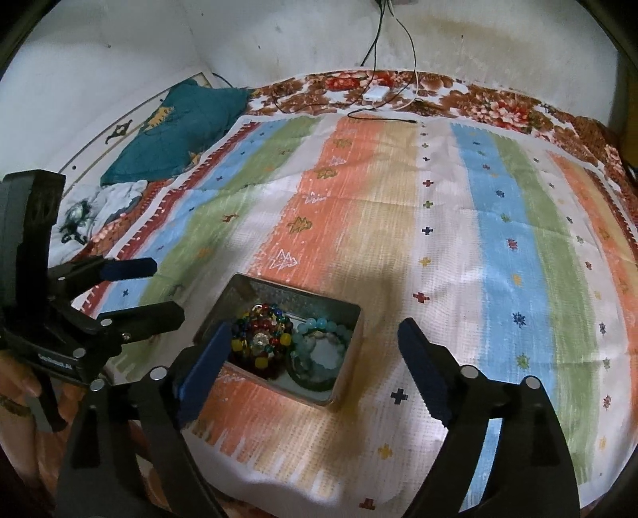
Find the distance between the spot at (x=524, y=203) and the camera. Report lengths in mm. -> Somewhere near 324 mm.
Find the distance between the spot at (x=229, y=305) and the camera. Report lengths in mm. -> Somewhere near 255 mm.
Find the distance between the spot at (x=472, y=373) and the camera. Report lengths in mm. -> Somewhere near 68 mm.
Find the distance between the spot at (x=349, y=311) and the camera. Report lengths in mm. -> Somewhere near 221 mm.
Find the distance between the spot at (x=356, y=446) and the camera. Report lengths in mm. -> Somewhere near 174 mm.
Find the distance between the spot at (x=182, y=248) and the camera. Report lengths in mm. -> Somewhere near 395 mm.
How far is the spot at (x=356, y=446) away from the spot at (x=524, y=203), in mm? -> Straight line: 467 mm.
